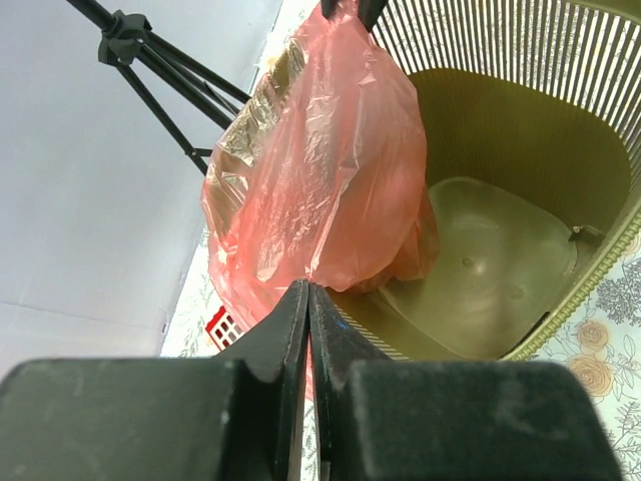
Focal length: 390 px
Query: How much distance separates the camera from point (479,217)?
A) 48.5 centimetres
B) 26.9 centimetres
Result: A
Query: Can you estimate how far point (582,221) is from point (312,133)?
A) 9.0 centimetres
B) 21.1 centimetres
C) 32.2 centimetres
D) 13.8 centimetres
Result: C
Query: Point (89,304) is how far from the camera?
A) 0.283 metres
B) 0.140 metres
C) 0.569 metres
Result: C
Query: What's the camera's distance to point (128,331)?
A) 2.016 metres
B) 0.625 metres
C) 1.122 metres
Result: B
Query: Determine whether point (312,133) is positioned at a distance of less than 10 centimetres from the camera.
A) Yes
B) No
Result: B
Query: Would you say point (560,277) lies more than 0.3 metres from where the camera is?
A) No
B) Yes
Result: B
